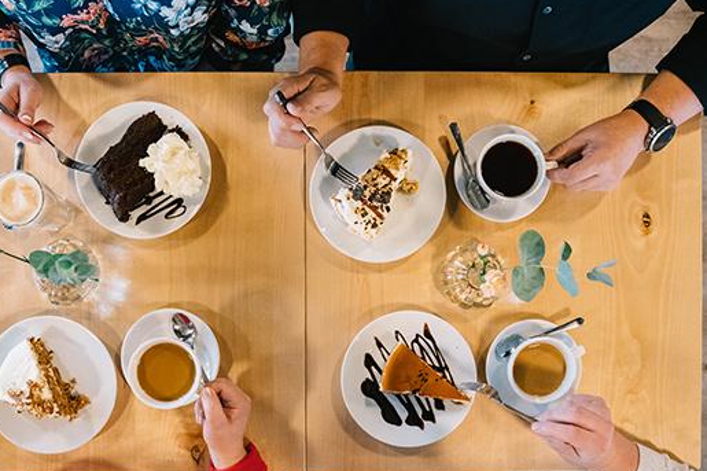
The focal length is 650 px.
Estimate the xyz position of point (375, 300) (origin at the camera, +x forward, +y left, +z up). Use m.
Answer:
(1.41, -0.05, -0.14)

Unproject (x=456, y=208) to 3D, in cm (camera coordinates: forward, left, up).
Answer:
(144, -22, 6)

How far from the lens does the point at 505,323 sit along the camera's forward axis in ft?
4.68

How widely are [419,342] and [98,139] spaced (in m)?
0.82

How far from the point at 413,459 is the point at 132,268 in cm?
73

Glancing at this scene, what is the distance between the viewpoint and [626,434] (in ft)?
4.72

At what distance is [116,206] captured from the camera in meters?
1.32

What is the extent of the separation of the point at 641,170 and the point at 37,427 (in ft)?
4.64

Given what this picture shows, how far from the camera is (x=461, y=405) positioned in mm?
1372

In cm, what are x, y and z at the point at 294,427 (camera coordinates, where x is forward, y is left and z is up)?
(139, 13, -41)

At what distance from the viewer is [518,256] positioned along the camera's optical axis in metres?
1.44

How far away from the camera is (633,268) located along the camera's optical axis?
146cm

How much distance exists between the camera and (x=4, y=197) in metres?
1.30

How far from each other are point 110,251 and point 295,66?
127cm

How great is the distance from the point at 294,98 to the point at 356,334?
511 millimetres

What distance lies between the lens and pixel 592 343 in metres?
1.44

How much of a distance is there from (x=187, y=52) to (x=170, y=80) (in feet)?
0.80

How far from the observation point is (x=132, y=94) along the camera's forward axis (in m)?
1.41
